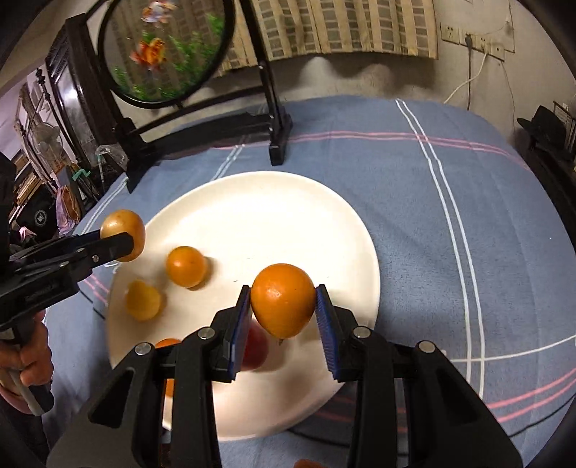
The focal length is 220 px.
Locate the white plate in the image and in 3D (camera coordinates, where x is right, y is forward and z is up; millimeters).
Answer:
(288, 201), at (3, 215, 33)

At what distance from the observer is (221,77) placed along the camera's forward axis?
80.5 cm

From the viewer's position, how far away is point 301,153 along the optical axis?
303mm

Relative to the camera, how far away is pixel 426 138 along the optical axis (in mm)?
251

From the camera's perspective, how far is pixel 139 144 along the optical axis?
0.401m

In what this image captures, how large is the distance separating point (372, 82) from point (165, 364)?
3.331 feet

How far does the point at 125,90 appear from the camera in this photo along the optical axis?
0.917 feet

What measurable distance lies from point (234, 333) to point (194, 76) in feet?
1.249

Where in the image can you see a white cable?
[475, 76]

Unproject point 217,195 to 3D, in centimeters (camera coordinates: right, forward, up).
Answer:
(-7.8, 24.4, 4.6)

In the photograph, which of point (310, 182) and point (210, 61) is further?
point (210, 61)

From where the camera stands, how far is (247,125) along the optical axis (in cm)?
33.4

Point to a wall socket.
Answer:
[468, 37]

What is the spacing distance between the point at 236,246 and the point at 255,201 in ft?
0.172

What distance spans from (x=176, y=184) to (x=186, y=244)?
0.503 feet

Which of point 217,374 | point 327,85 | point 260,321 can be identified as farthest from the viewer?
point 327,85

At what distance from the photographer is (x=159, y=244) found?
0.742 feet

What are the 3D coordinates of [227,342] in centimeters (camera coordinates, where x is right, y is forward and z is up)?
(-2.1, 7.2, -3.9)

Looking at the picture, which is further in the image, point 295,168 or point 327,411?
point 295,168

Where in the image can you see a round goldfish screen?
[165, 54]

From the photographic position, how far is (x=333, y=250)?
171 mm

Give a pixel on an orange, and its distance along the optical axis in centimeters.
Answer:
(282,304), 10.0 centimeters
